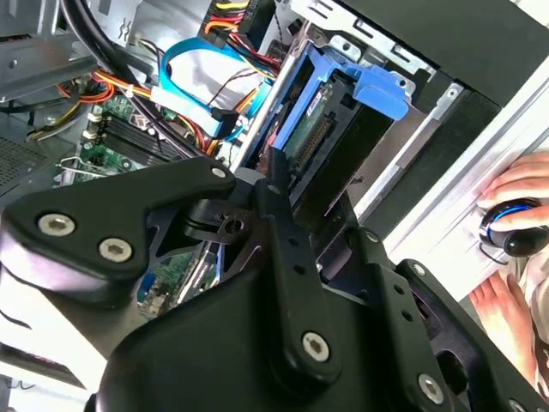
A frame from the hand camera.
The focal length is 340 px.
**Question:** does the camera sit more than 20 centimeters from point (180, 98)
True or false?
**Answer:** False.

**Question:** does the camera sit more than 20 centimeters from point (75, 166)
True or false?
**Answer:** True.

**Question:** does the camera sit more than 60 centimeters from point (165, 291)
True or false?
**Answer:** False.

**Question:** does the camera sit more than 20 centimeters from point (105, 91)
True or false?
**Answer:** True.

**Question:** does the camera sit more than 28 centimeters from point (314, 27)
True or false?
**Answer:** False.

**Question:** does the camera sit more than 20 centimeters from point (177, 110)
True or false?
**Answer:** False.

